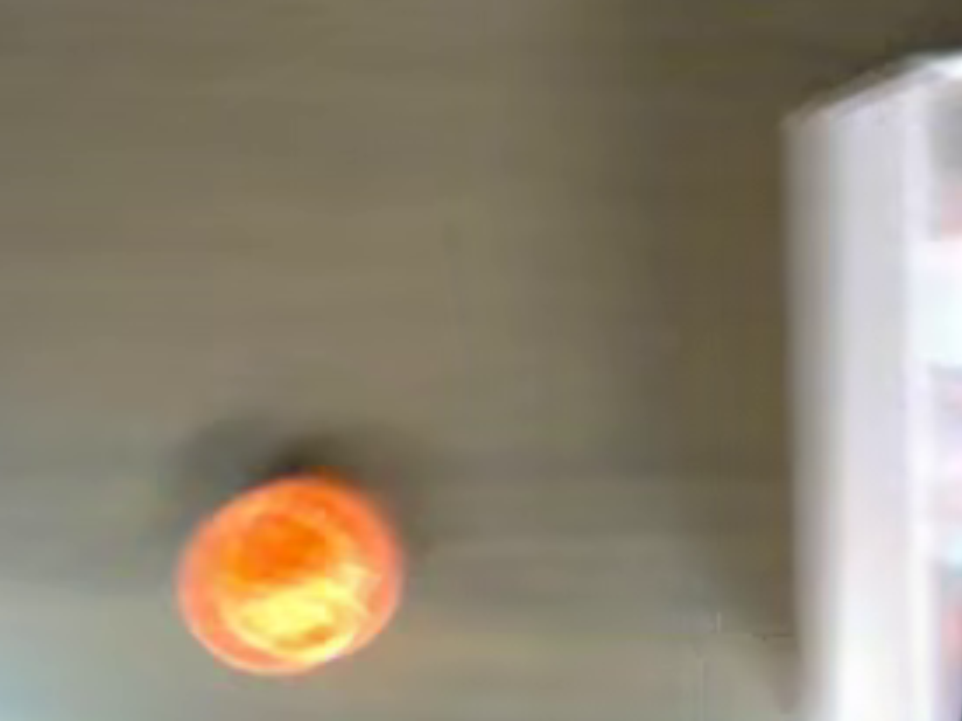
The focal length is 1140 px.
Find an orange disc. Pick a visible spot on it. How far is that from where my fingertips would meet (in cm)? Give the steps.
Where the fingertips would meet: pixel (431, 717), depth ≈ 9.5 cm
Orange disc: pixel (292, 572), depth ≈ 31.7 cm
Ahead = object depth - fingertip depth = 31.7 - 9.5 = 22.2 cm
Right of the fingertips ≈ -4.1 cm
Down from the fingertips ≈ 3.8 cm
Total distance = sqrt(ahead^2 + right^2 + down^2) = sqrt(22.2^2 + (-4.1)^2 + 3.8^2) = 22.9 cm
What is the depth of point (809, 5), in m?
0.33
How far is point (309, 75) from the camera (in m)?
0.34
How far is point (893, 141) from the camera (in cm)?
25.9
